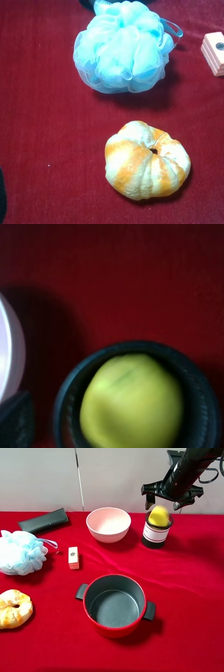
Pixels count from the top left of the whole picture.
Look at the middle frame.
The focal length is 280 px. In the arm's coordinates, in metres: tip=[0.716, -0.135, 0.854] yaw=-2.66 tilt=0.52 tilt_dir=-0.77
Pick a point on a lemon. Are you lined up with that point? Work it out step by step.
Lemon: pixel (131, 406)
Where the gripper would land: (141, 401)
Gap right in the picture ≈ -0.006 m
Gap up in the picture ≈ -0.003 m
Picture right, in the arm's axes = (cos(yaw), sin(yaw)) = (cos(-2.66), sin(-2.66)) = (-0.886, -0.463)
Picture up, in the arm's axes = (-sin(yaw), cos(yaw)) = (0.463, -0.886)
Move = gap right × picture right + gap up × picture up = -0.006 × (-0.886, -0.463) + (-0.003) × (0.463, -0.886) = (0.004, 0.005) m
New position = tip + move = (0.716, -0.135) + (0.004, 0.005) = (0.720, -0.130) m
Distance to move = √(0.004² + 0.005²) = 0.006 m
Lined up (within 0.02 m)? 0.006 < 0.02, so yes
